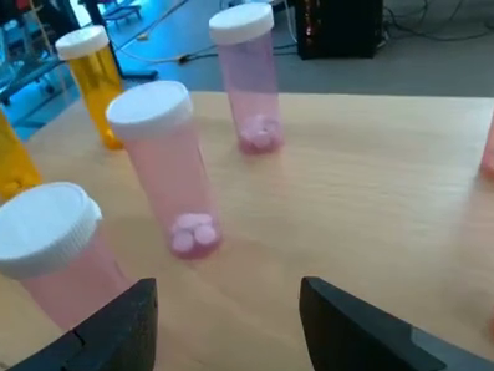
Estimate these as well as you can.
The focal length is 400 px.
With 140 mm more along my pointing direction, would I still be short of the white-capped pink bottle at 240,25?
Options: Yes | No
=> No
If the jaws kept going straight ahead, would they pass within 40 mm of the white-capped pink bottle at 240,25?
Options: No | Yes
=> No
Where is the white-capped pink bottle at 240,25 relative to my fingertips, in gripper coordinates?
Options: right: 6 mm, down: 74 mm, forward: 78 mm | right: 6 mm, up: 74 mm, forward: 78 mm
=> right: 6 mm, up: 74 mm, forward: 78 mm
